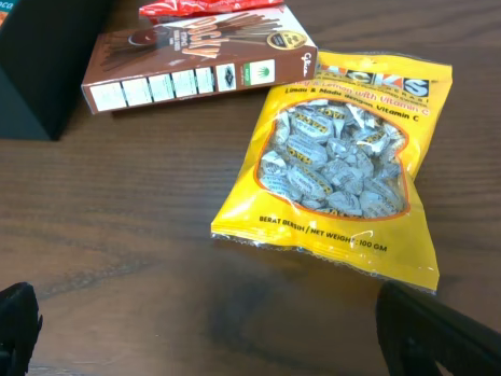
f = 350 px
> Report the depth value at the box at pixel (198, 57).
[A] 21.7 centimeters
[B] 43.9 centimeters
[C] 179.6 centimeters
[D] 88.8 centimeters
A
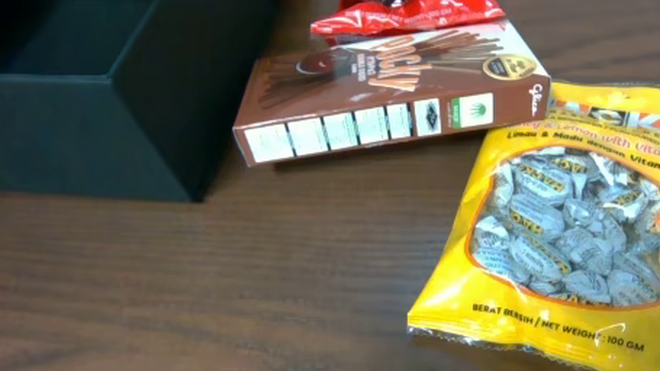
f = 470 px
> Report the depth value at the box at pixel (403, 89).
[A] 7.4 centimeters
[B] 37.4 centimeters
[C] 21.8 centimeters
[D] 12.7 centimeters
C
